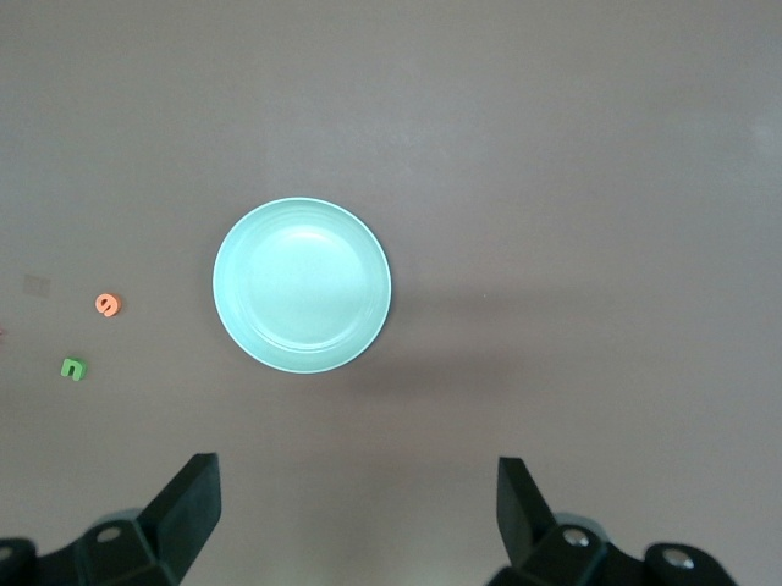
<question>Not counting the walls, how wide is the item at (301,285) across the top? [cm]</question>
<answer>18.7 centimetres.</answer>
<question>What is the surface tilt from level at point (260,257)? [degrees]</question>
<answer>6°.</answer>
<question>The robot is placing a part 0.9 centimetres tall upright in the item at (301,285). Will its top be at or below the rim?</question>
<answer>Yes.</answer>
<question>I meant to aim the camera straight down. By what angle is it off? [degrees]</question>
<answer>9°.</answer>
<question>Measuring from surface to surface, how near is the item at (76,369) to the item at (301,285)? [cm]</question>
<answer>18.8 centimetres.</answer>
